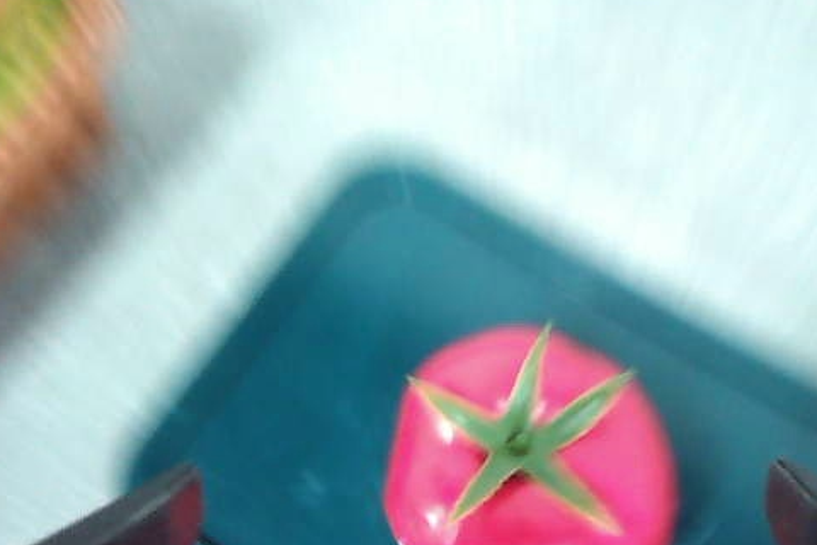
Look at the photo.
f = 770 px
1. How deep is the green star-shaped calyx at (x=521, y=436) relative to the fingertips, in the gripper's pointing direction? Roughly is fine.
Around 2 inches forward.
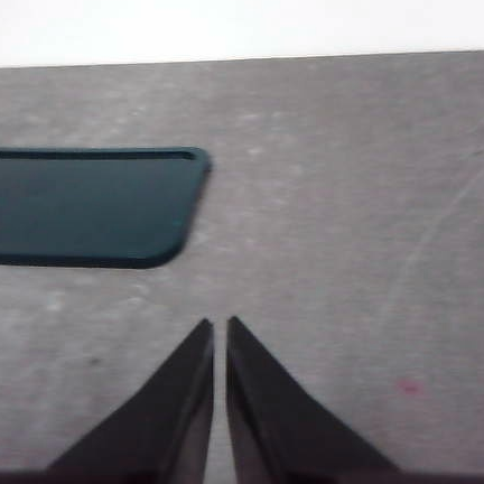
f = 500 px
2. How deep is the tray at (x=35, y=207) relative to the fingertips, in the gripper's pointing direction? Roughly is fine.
Around 11 inches forward.
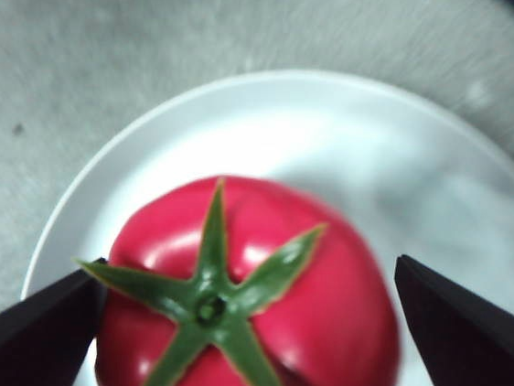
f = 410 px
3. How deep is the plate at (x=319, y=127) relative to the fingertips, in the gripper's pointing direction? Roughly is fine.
Around 2 inches forward.
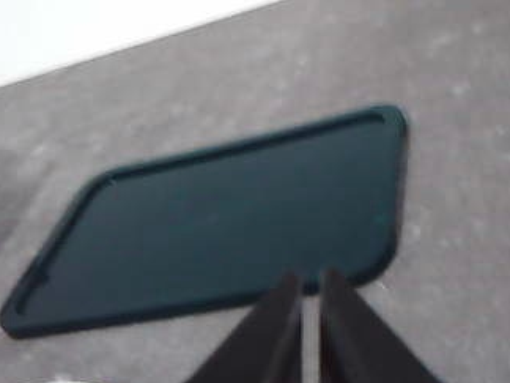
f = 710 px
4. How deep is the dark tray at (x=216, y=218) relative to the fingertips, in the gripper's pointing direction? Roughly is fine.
Around 12 inches forward.
